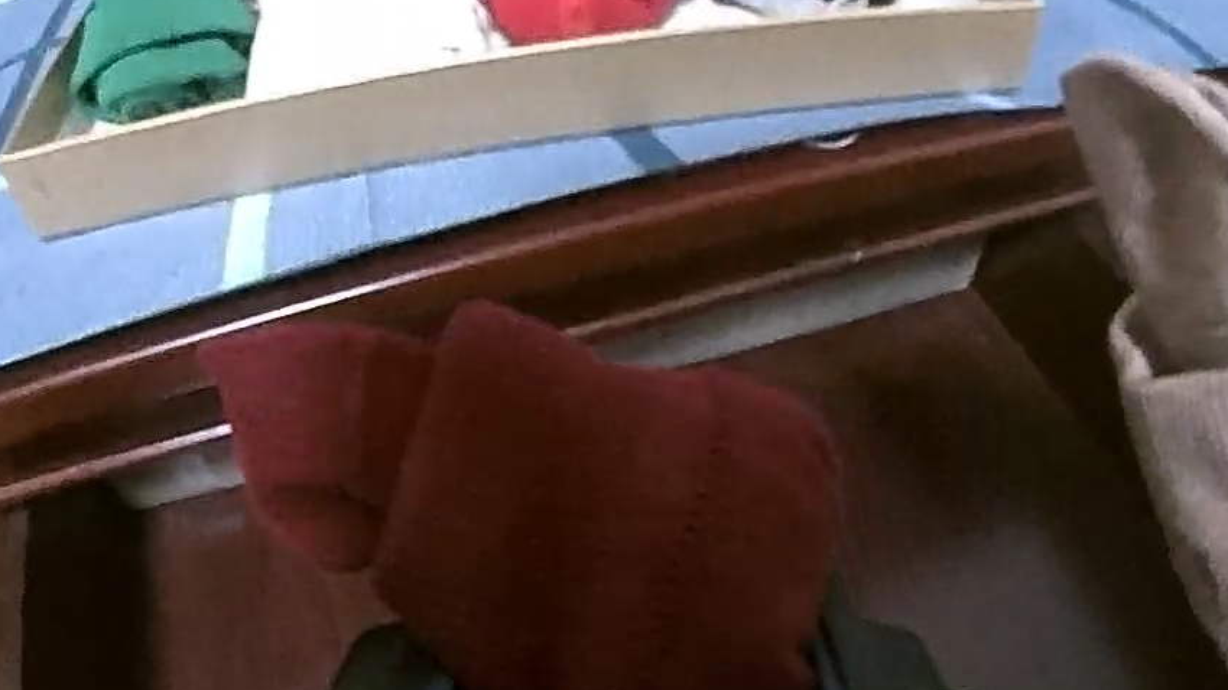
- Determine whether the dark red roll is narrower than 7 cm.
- yes
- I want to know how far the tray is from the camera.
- about 23 cm
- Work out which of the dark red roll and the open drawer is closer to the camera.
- the dark red roll
